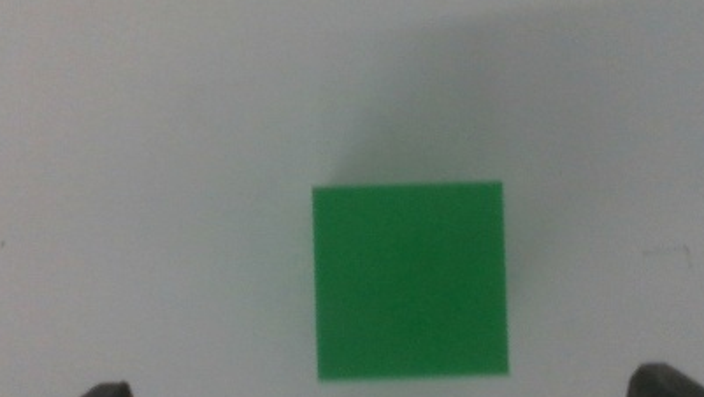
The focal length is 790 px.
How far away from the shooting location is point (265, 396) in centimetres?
24.7

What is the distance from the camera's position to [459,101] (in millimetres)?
253

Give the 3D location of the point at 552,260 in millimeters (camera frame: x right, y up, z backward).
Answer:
(63, -20, -250)

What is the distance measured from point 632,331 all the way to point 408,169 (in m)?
0.088

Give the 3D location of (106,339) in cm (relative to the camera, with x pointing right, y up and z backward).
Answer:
(-7.7, -4.4, -24.8)

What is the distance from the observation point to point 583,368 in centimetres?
24.8

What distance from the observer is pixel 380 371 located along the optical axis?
0.677ft

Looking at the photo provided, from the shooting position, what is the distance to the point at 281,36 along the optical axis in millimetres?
254

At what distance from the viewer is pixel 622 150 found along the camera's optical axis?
25.2cm

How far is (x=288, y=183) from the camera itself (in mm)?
252

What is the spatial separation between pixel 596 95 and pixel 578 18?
2.5 centimetres

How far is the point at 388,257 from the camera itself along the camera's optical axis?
0.666ft

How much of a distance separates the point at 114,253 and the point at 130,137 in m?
0.037

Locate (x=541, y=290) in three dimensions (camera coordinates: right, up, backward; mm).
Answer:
(60, -29, -249)

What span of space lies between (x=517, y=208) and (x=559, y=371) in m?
0.053

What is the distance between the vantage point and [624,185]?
0.252 metres

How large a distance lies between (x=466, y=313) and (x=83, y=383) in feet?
0.402

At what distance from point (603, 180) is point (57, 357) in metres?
0.180
